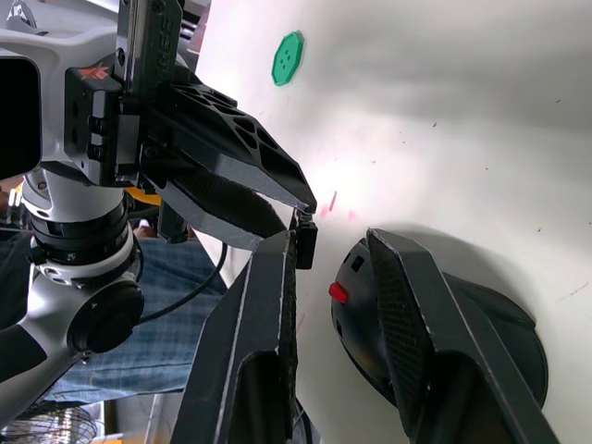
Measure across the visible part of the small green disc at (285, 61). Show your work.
Physical size: about 4.7 cm
Edge pixels: (275, 84), (299, 32)
Size in the image = sqrt((299 - 275)^2 + (84 - 32)^2) = 57 px
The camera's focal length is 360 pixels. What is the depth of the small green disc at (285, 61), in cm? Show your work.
Distance = focal length * physical size / size in the image = 360 * 4.7 / 57 = 29.7 cm
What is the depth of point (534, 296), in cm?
13.3
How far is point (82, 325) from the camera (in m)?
0.28
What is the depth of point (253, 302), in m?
0.07
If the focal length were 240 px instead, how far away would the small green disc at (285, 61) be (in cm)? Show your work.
Distance = focal length * physical size / size in the image = 240 * 4.7 / 57 = 19.8 cm
